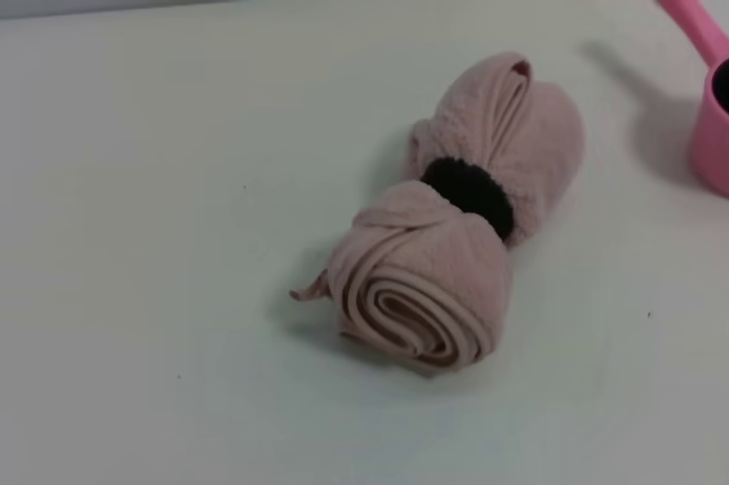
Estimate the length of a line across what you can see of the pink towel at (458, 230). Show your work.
True size ≈ 19.3 cm
Edges: (373, 346), (562, 91)
Size in pixels = sqrt((562 - 373)^2 + (346 - 91)^2) = 317 px
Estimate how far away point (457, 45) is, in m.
0.617
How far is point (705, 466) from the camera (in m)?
0.404
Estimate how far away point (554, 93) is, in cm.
47.5
